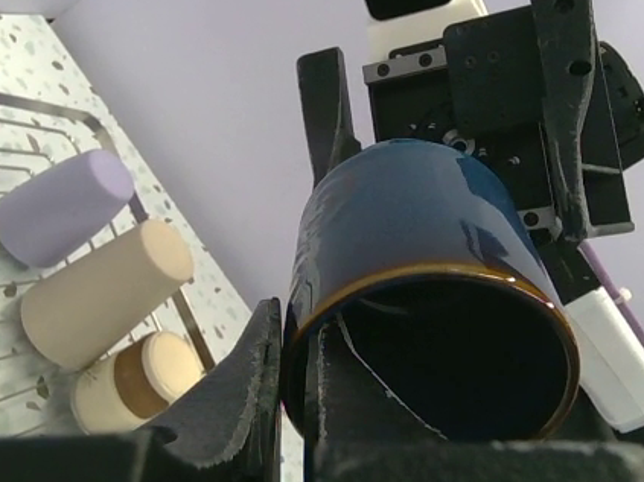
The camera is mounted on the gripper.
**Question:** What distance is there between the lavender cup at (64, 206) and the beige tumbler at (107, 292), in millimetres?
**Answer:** About 87 millimetres

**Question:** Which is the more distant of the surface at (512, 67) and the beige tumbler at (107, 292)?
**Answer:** The beige tumbler at (107, 292)

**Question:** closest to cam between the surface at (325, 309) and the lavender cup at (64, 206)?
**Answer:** The surface at (325, 309)

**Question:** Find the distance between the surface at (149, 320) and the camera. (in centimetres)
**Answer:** About 68.4 centimetres

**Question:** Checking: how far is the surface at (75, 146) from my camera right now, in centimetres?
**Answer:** About 70.5 centimetres

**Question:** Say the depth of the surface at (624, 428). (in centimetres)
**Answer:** About 48.1 centimetres

